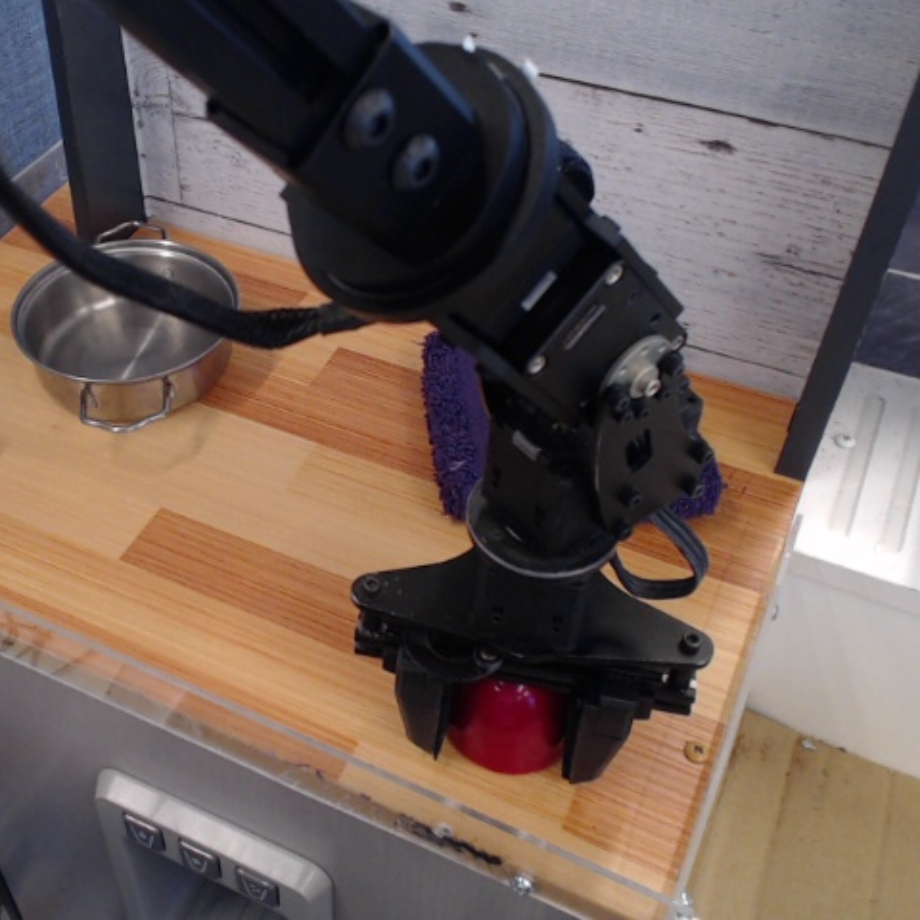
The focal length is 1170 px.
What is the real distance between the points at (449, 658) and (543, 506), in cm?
8.6
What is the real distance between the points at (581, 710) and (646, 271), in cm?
18.5
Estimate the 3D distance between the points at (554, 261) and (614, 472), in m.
0.063
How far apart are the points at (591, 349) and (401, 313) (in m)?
0.059
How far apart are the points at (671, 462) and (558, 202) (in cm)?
9.1
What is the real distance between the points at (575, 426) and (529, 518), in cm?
4.4
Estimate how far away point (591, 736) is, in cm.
34.8
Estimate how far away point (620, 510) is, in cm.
27.7
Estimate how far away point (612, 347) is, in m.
0.238
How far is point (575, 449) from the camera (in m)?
0.273
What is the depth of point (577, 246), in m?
0.221
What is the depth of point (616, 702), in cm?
33.4
